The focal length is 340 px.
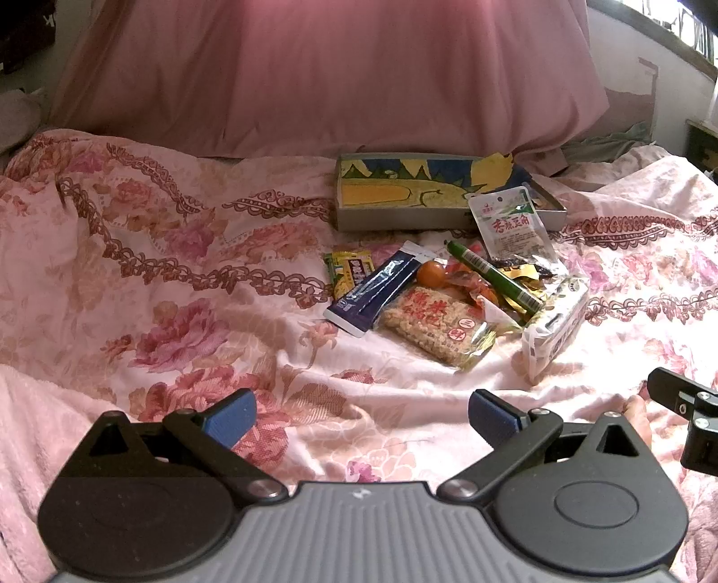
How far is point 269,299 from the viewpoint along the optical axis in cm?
35.5

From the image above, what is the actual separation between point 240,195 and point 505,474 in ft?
1.980

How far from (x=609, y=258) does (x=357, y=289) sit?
1.330 feet

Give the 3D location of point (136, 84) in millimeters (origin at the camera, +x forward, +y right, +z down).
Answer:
(568, -600, -600)

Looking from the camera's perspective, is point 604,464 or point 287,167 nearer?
point 604,464

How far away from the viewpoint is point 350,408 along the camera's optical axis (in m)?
0.242

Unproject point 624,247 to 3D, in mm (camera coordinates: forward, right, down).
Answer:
(437, 452, -110)

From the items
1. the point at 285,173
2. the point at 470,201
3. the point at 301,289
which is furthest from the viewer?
the point at 285,173

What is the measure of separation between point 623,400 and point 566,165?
666mm

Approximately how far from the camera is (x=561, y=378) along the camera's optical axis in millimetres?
277

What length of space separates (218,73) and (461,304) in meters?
0.808

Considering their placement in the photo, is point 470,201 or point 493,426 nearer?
point 493,426

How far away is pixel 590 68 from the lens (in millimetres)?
467

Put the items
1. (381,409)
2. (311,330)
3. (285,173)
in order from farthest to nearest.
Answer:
(285,173) > (311,330) > (381,409)

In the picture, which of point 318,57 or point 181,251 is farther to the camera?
point 318,57

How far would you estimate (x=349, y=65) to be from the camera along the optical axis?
2.064ft

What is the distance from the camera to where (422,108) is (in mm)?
665

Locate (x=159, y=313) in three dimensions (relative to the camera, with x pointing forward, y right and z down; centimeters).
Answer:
(34.8, -24.5, 0.3)

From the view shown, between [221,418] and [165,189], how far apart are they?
1.761 feet

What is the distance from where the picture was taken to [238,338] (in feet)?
1.032

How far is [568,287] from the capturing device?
1.037ft

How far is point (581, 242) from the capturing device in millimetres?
442

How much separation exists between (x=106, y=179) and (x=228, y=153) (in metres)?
0.407
